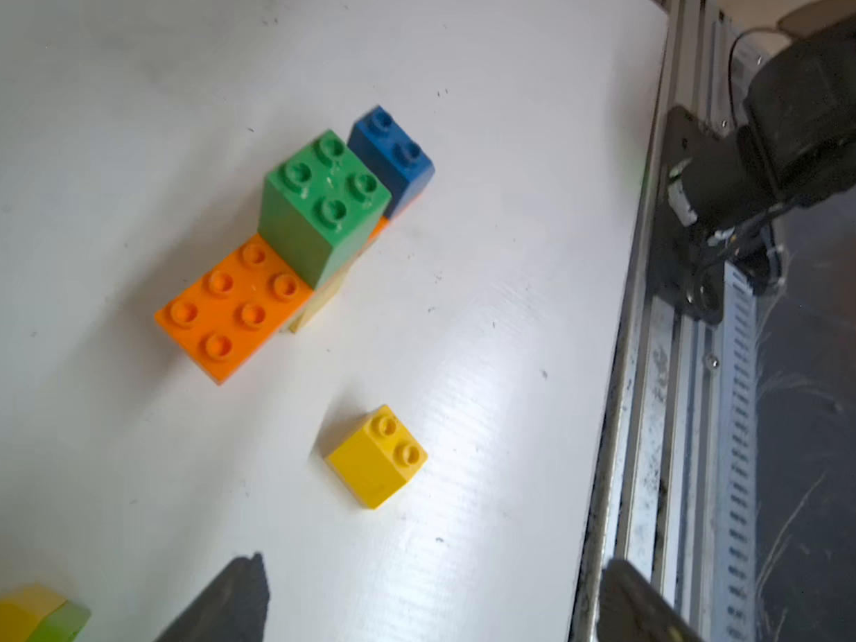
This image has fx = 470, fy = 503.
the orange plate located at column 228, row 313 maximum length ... 4.7 cm.
